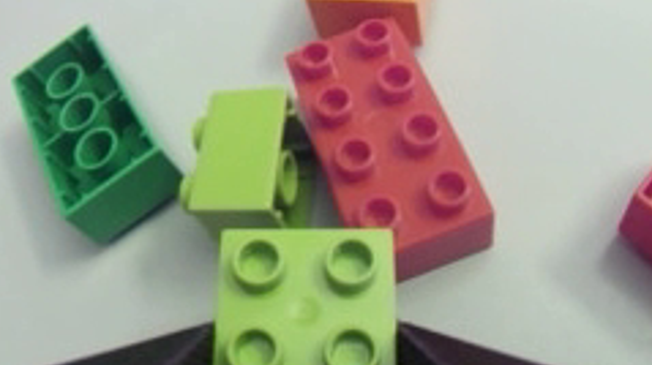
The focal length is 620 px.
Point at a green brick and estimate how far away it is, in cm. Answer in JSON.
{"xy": [306, 279], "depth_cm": 11.2}
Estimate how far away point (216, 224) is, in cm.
13.8
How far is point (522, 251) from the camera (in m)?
0.140
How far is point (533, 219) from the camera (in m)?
0.143
